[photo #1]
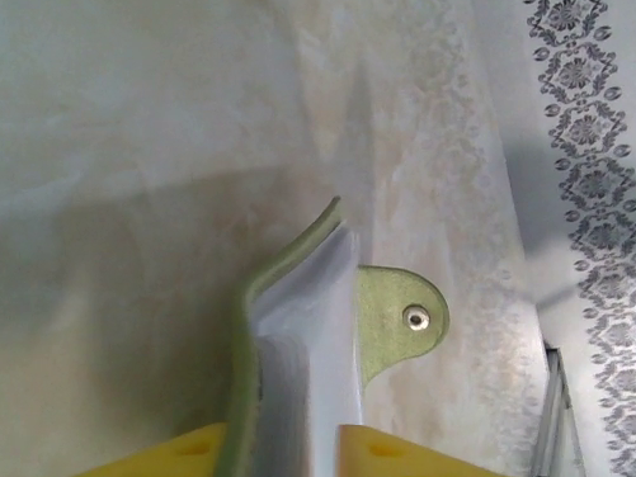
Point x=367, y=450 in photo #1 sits 7.7 cm from the camera.
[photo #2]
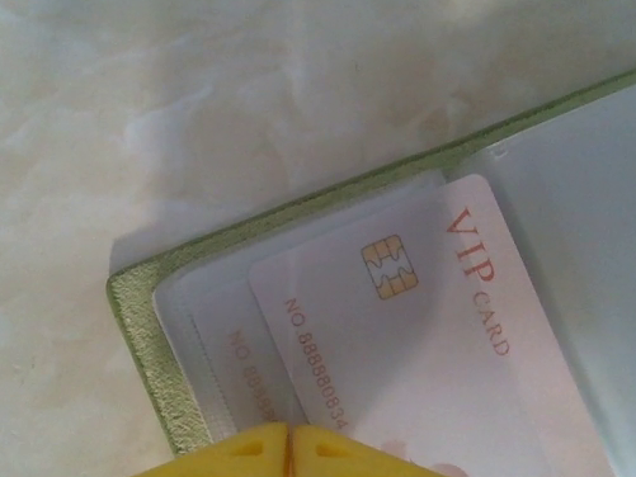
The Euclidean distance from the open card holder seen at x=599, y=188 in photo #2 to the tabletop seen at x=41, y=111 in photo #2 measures 12.7 cm.
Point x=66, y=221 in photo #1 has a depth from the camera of 10.3 cm.
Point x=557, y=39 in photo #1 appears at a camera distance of 54.5 cm.
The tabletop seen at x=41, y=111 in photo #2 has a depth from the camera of 9.9 cm.
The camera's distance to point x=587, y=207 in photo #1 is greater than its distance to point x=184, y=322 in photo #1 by 44.6 cm.
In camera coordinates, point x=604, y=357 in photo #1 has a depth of 60.4 cm.
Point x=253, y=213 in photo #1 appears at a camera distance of 15.8 cm.
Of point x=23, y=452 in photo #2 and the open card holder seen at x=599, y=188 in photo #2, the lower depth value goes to point x=23, y=452 in photo #2.
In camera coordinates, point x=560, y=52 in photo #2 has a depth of 13.6 cm.
